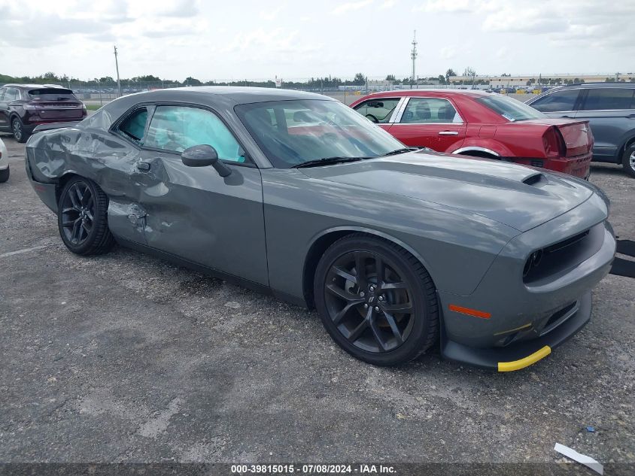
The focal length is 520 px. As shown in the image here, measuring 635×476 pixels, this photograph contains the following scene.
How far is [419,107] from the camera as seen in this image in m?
7.00

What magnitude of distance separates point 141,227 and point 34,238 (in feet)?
7.02

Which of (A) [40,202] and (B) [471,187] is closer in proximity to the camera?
(B) [471,187]

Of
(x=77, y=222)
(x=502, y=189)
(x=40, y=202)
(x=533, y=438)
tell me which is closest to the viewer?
(x=533, y=438)

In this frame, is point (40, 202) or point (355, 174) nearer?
point (355, 174)

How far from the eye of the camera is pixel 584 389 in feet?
8.93

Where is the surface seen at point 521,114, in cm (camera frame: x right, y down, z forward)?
(258, -156, 661)

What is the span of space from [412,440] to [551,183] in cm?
172

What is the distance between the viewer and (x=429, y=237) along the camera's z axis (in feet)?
8.25

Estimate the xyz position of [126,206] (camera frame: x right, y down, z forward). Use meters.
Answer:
(-1.51, -0.25, 4.12)

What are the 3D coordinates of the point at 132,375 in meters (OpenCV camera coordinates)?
(-1.02, 0.76, 2.89)

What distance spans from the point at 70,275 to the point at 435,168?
3.12m

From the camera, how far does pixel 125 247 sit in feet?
15.4

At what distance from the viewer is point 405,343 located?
2.75 m

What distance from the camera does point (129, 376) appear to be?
2.88 m

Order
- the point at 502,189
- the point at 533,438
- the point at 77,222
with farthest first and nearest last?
the point at 77,222 > the point at 502,189 > the point at 533,438

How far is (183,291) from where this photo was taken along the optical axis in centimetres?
407

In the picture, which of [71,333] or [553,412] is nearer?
[553,412]

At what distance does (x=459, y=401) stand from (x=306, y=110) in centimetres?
229

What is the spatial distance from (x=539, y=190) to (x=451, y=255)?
802mm

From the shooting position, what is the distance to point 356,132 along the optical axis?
12.7 feet

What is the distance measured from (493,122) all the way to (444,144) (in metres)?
0.65

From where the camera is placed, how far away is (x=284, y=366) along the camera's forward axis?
298 cm
